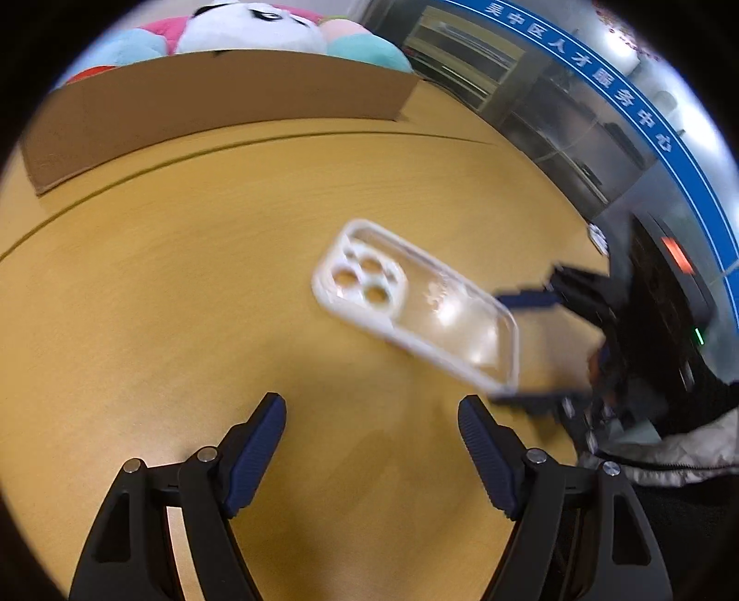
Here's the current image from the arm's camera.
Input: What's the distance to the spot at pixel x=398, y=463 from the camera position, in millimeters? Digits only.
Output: 120
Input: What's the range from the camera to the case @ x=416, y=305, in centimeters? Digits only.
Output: 17.0
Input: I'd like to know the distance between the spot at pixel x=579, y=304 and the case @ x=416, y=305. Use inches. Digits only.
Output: 5.4
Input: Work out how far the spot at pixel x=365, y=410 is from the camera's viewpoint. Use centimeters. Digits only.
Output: 12.7
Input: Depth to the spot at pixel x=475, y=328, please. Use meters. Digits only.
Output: 0.182
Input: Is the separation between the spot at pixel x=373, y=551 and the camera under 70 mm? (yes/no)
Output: No.
